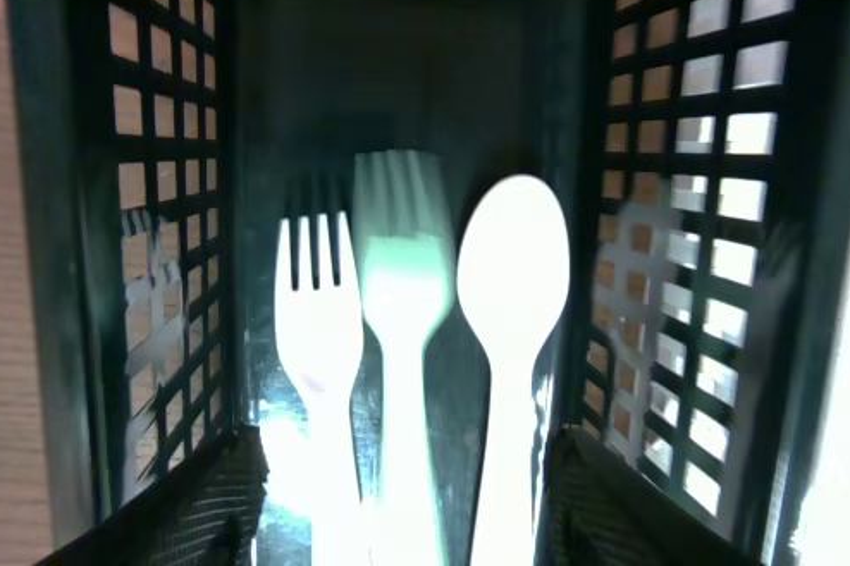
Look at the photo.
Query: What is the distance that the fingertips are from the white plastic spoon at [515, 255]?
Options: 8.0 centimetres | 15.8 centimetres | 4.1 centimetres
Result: 8.0 centimetres
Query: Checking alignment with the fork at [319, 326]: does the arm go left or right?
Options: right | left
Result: left
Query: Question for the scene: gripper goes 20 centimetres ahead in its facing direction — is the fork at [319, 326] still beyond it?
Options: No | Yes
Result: No
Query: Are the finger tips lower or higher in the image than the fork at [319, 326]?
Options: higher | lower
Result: lower
